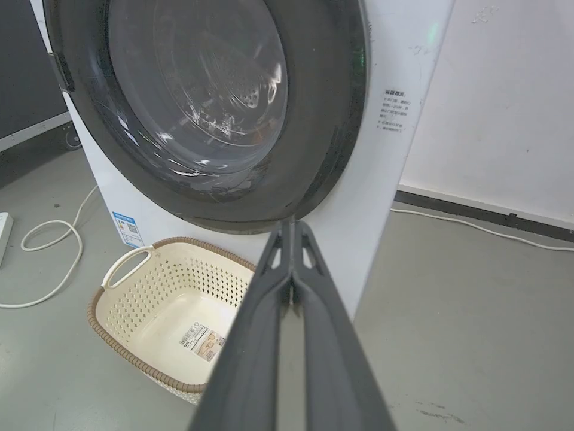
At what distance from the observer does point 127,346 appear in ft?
1.815

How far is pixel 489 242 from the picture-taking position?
33.86 inches

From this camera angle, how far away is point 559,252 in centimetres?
82.9

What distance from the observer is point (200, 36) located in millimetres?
400

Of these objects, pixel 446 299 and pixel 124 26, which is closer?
pixel 124 26

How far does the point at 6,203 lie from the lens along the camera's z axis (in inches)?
36.80

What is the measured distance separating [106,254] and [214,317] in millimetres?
374

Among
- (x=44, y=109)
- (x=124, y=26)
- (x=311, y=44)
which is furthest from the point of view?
(x=44, y=109)

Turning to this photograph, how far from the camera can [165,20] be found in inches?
15.88

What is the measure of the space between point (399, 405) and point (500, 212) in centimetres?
67.4

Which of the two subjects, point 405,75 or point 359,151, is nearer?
point 405,75

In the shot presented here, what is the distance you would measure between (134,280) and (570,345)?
36.63 inches

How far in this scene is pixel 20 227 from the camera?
846 mm

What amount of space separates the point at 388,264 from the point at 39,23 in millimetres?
874

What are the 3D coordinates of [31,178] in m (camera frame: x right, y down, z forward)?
(-0.959, -0.138, 1.059)

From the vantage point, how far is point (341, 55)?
11.33 inches

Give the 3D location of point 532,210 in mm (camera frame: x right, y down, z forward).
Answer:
(725, -15, 850)

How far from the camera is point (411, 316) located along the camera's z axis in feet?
2.187

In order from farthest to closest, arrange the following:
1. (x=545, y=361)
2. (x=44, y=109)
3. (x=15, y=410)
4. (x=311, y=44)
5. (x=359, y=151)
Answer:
(x=44, y=109)
(x=545, y=361)
(x=15, y=410)
(x=359, y=151)
(x=311, y=44)

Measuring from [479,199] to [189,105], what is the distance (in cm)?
86.6

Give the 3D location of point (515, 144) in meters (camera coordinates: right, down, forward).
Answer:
(0.612, -0.191, 0.773)

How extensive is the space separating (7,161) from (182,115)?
3.855ft
